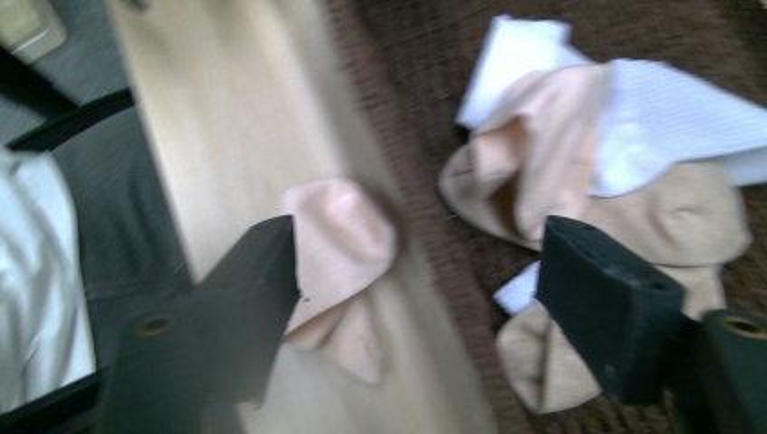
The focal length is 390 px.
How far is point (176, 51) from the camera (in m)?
0.30
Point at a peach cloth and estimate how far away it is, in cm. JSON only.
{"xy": [344, 230], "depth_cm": 26.7}
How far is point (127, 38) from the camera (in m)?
0.31
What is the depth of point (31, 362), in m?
0.30
